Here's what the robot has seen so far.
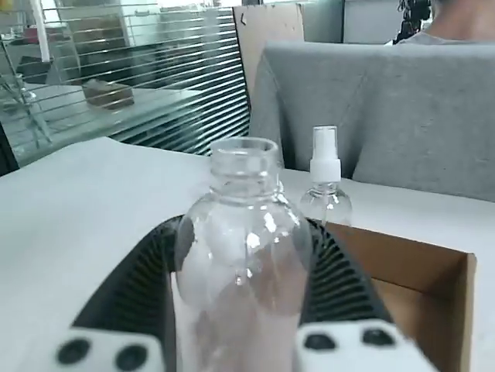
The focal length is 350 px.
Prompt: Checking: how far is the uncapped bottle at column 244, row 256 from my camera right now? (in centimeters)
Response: 10.6 centimetres.

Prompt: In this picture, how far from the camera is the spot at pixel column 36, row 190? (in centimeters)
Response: 64.9 centimetres.

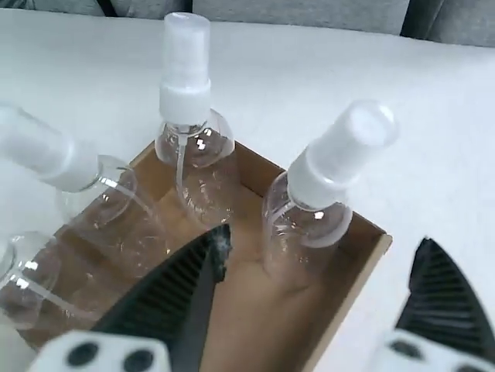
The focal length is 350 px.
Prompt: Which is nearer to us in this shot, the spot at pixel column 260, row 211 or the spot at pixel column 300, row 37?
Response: The spot at pixel column 260, row 211.

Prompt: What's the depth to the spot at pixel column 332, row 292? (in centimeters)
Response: 22.5 centimetres.

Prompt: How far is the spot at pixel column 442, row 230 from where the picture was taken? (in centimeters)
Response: 24.6 centimetres.

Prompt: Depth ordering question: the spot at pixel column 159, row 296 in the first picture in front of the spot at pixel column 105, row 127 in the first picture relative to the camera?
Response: Yes.

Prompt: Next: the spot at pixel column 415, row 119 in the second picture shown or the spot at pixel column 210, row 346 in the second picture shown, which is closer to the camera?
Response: The spot at pixel column 210, row 346 in the second picture shown.

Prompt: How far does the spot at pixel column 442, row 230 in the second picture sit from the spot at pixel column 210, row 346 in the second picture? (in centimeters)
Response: 17.5 centimetres.

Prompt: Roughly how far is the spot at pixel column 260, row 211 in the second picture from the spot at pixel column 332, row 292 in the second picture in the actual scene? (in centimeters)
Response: 7.4 centimetres.

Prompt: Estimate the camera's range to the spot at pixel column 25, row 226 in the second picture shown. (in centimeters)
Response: 25.1 centimetres.

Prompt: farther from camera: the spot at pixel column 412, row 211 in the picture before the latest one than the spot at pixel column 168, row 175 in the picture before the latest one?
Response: No.

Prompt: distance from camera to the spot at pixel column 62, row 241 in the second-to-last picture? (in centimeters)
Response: 46.5 centimetres.

